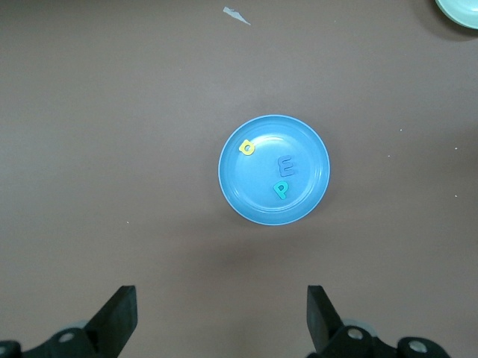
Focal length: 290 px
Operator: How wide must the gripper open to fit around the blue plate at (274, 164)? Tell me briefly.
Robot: Around 19.8cm, I'd say.
